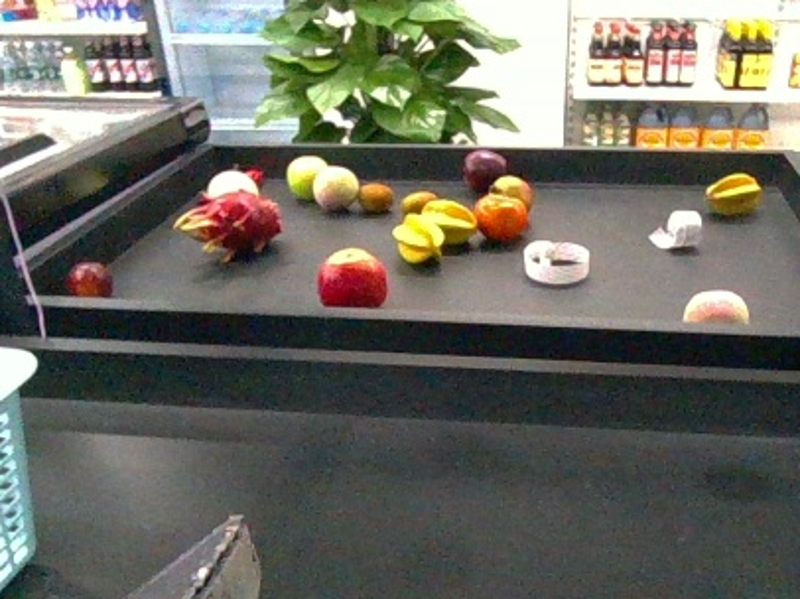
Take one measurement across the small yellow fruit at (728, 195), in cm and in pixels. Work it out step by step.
Real size ≈ 9.5 cm
Endpoints: (706, 195), (761, 195)
Size in pixels = 761 − 706 = 55 px
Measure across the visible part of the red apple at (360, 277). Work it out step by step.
Real size ≈ 9.2 cm
Endpoints: (318, 277), (387, 277)
Size in pixels = 387 − 318 = 69 px
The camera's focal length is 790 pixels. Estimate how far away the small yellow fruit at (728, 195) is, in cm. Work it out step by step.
Distance from the camera = focal length × real size / size in pixels = 790 × 9.5 / 55 = 136.5 cm
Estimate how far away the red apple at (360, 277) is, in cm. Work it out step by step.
Distance from the camera = focal length × real size / size in pixels = 790 × 9.2 / 69 = 105.3 cm
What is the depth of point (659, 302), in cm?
107.5
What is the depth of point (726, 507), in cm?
72.8
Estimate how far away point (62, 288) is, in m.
1.077
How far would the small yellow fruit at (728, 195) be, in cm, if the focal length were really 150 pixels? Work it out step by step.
Distance from the camera = focal length × real size / size in pixels = 150 × 9.5 / 55 = 25.9 cm
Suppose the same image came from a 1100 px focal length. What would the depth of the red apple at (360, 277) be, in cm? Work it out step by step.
Distance from the camera = focal length × real size / size in pixels = 1100 × 9.2 / 69 = 146.7 cm
